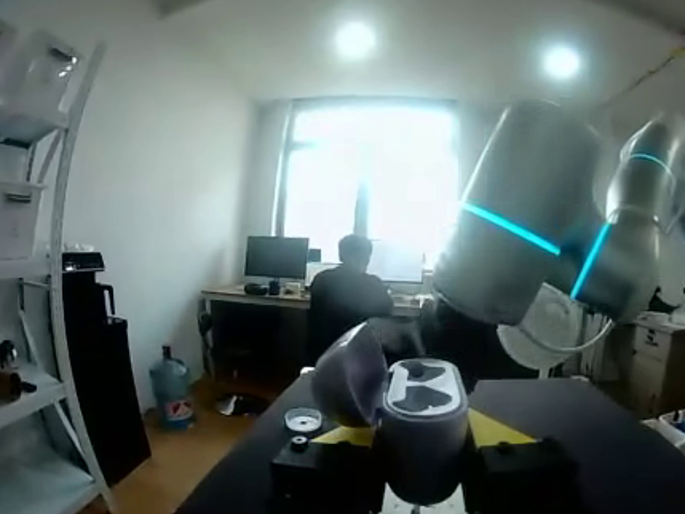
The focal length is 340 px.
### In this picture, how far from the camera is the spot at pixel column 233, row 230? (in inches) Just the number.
116.1

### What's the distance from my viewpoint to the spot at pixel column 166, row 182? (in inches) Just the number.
80.7

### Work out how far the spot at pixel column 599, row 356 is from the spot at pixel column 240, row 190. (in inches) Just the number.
129.2

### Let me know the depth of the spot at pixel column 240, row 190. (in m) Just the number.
2.999

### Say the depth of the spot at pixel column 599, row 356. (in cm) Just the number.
178.4

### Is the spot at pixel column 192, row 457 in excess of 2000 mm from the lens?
Nope.

